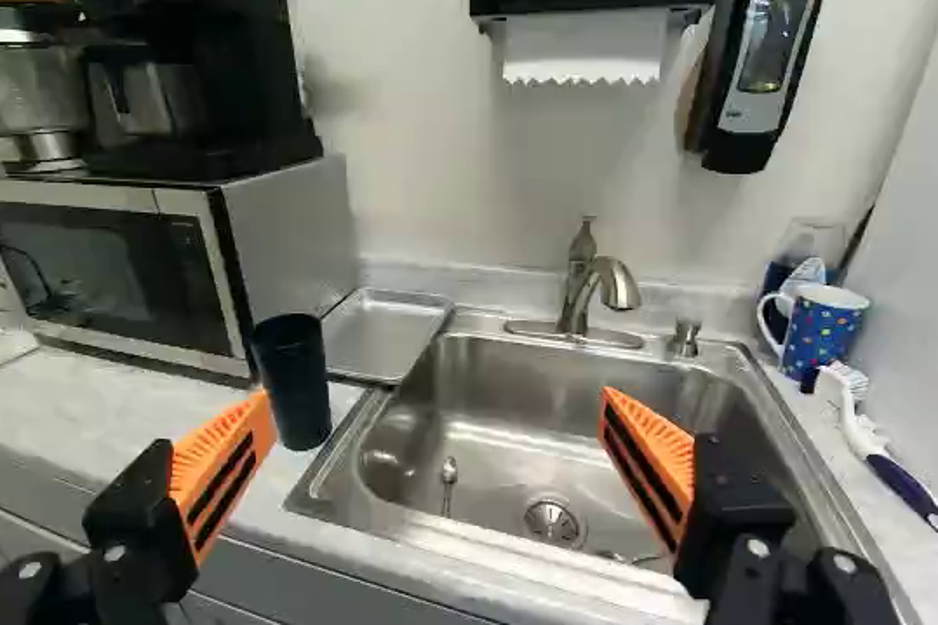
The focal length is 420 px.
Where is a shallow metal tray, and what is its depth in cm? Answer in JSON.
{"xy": [378, 331], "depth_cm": 83.6}
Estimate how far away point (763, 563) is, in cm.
9.9
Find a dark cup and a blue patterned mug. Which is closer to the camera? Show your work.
Dark cup: at (301, 371), depth ≈ 50.2 cm
Blue patterned mug: at (827, 314), depth ≈ 60.5 cm
Depths: 50.2 < 60.5
Answer: dark cup
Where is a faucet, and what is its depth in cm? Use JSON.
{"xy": [608, 272], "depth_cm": 58.2}
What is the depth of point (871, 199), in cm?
66.1
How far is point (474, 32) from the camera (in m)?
0.73
